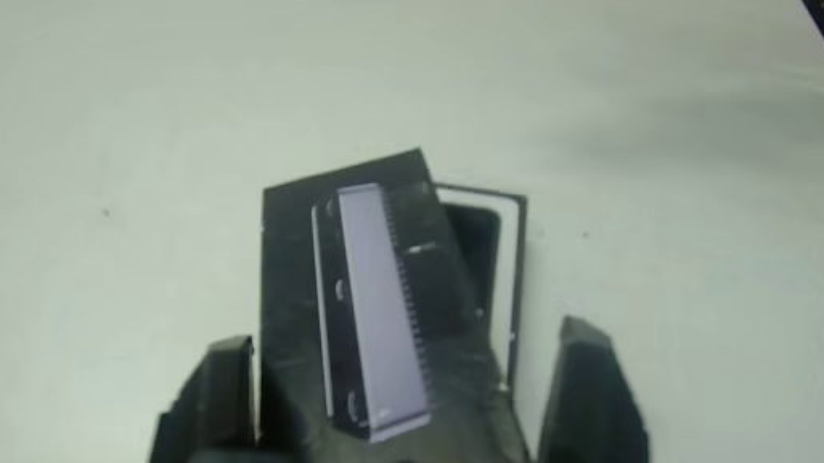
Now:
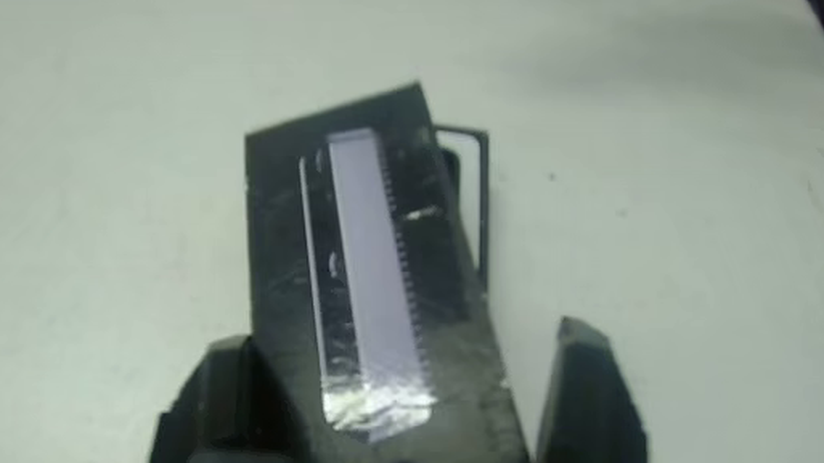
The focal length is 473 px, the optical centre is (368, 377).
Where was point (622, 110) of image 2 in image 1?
[655, 178]
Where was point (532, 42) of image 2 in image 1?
[574, 118]
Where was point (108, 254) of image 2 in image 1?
[200, 282]
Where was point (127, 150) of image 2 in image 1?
[222, 201]
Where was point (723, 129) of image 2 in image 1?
[754, 197]
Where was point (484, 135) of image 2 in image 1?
[523, 199]
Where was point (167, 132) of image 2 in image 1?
[255, 188]
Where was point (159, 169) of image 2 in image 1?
[246, 217]
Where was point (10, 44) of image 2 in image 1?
[134, 111]
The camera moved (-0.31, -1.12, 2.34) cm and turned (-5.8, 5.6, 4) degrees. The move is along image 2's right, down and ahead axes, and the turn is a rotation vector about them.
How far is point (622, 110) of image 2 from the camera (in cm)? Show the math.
Match in image 1: (655, 178)
Lens distortion: small
Corrected for the turn = (655, 178) rotated by (5.8, -5.6, -4) degrees = (592, 113)
Parallax in x = 592 - 622 = -30 px
Pixels from centre = 592 - 368 = 224 px
Depth = (focal length * move right - pixels from centre * move ahead) / parallax = (473 * (-0.31) - 224 * 2.34) / (-30) = (-146.63 - 524.16) / (-30) = -670.79 / (-30) = 22.4 cm
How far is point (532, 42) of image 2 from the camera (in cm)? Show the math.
Match in image 1: (574, 118)
Lens distortion: small
Corrected for the turn = (574, 118) rotated by (5.8, -5.6, -4) degrees = (512, 50)
Parallax in x = 512 - 532 = -20 px
Pixels from centre = 512 - 368 = 144 px
Depth = (focal length * move right - pixels from centre * move ahead) / parallax = (473 * (-0.31) - 144 * 2.34) / (-20) = (-146.63 - 336.96) / (-20) = -483.59 / (-20) = 24.2 cm
